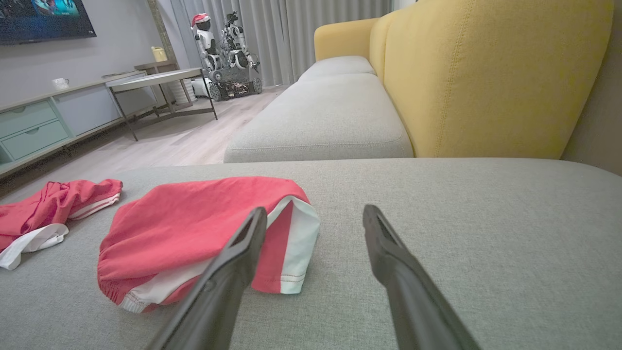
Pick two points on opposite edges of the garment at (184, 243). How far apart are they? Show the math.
Real size ≈ 21.3 cm
Edges: (100, 254), (318, 228)
Size in pixels = √((318 − 100)² + (254 − 228)²) = 220 px
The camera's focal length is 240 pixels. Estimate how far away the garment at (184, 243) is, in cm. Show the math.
Distance from the camera = focal length × real size ÷ size in pixels = 240 × 21.3 ÷ 220 = 23.2 cm
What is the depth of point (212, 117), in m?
2.423
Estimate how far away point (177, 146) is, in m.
1.805
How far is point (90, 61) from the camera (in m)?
2.212
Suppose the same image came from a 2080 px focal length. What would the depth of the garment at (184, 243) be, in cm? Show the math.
Distance from the camera = focal length × real size ÷ size in pixels = 2080 × 21.3 ÷ 220 = 201.4 cm
